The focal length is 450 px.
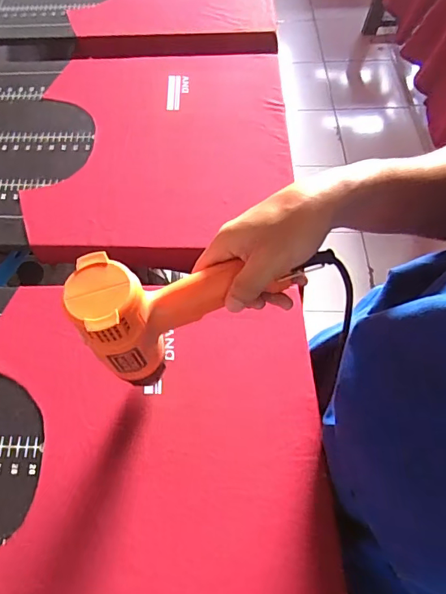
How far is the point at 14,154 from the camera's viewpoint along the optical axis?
0.668 m

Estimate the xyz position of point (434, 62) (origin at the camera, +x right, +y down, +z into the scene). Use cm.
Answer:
(59.2, -69.6, 136.7)

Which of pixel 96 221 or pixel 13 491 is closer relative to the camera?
pixel 13 491

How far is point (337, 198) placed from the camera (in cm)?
35.9

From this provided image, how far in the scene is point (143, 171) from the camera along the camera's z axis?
2.267 feet

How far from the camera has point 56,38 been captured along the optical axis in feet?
2.629

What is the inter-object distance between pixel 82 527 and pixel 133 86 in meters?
0.671

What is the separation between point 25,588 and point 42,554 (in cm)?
3.1

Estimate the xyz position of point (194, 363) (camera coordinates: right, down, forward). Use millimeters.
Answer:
(-44, 76, 564)

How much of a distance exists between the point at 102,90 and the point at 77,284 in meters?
0.544

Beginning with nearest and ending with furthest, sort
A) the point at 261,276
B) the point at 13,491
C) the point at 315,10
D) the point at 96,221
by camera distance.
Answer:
1. the point at 261,276
2. the point at 13,491
3. the point at 96,221
4. the point at 315,10

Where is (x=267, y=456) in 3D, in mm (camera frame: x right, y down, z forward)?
(39, 167, 530)

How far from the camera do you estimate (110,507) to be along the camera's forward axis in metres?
0.488

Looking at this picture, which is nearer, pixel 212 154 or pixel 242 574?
pixel 242 574

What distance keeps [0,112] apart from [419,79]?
125.2cm

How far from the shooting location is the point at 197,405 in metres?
0.545

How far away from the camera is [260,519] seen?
1.658 ft

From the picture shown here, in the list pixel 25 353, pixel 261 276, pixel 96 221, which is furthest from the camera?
pixel 96 221

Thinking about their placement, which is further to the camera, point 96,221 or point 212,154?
point 212,154

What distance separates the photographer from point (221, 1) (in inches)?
33.96

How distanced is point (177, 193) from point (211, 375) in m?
0.283

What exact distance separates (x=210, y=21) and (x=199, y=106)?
23.2 centimetres

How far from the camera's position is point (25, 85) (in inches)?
29.16
